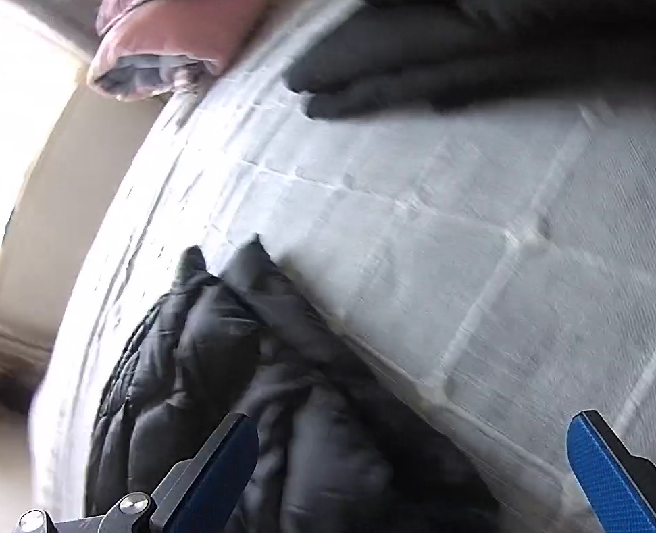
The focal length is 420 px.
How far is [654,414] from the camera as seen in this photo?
0.093 m

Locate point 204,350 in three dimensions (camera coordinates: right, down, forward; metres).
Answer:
(-0.064, 0.041, 0.203)

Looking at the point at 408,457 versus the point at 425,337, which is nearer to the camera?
the point at 408,457

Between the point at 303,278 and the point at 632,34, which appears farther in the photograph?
the point at 303,278

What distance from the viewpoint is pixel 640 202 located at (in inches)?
4.73

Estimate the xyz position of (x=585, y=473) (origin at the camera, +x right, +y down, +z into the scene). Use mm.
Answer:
(63, 52, 81)

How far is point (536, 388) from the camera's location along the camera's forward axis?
0.422 ft

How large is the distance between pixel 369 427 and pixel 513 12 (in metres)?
0.177

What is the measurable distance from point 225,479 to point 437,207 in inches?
6.25

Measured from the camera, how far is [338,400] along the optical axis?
15.9cm

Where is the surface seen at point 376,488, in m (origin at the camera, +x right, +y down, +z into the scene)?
(0.014, 0.074, 0.125)

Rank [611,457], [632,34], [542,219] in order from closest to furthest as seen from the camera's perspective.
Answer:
[611,457] < [632,34] < [542,219]

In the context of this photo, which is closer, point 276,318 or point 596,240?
point 596,240

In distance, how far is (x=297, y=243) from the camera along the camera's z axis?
11.41 inches

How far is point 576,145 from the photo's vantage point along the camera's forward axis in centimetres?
15.1

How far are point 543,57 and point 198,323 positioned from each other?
0.681ft

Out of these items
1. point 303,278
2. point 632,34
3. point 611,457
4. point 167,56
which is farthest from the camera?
point 167,56

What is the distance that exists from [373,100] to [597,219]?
0.574 ft

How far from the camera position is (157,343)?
0.230m

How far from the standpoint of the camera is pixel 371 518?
12.1 centimetres

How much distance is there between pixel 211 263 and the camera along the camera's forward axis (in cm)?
40.6

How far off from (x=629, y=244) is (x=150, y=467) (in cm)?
25.3

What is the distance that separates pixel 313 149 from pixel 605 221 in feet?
0.799
